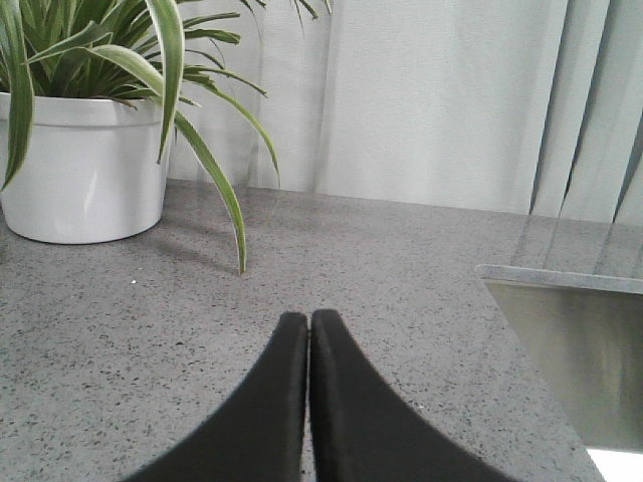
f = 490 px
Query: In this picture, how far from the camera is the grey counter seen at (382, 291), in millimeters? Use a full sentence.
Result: From the viewpoint of this photo, the grey counter seen at (382, 291) is 419mm away.
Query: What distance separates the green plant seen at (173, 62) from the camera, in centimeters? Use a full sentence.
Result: From where the picture was taken, the green plant seen at (173, 62) is about 25.1cm away.
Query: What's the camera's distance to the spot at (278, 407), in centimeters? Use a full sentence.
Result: The spot at (278, 407) lies at roughly 7.6cm from the camera.
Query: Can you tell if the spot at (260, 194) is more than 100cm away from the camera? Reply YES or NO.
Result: NO
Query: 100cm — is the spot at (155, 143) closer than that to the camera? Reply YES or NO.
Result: YES
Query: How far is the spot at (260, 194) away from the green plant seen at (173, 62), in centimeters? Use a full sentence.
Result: From the spot at (260, 194) to the green plant seen at (173, 62) it is 39.3cm.
